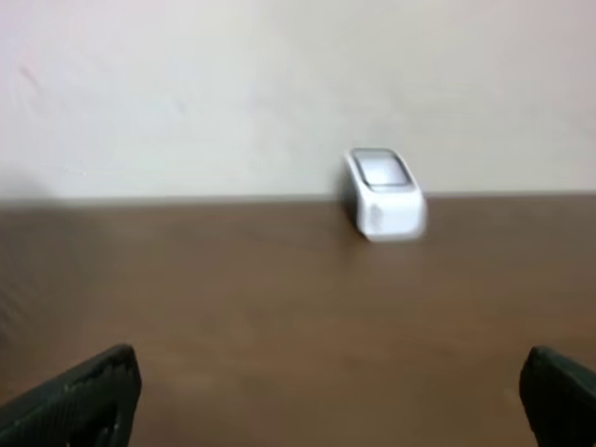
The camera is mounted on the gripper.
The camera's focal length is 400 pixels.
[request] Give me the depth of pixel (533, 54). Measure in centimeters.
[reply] 60.0 cm
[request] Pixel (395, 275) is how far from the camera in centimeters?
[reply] 46.2 cm
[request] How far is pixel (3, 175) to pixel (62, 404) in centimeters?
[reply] 58.8 cm
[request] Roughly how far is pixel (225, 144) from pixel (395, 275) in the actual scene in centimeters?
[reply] 29.8 cm
